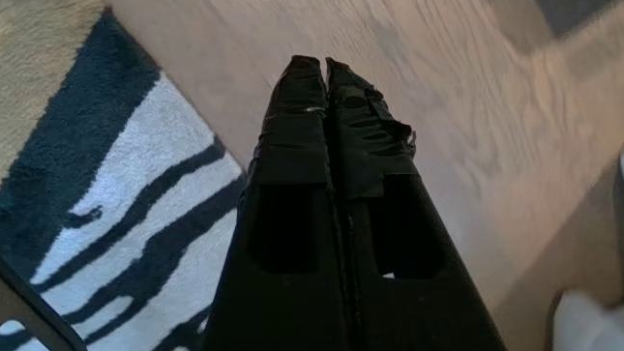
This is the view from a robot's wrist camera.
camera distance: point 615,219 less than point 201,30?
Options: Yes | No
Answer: No
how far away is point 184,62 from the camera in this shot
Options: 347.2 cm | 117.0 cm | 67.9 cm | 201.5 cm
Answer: 67.9 cm
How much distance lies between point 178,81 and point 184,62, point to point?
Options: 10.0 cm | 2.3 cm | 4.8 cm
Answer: 2.3 cm
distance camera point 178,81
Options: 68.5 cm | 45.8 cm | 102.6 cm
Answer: 68.5 cm
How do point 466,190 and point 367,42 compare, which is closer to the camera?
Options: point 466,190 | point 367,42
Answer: point 367,42
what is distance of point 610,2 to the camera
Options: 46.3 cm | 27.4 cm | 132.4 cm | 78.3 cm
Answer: 78.3 cm
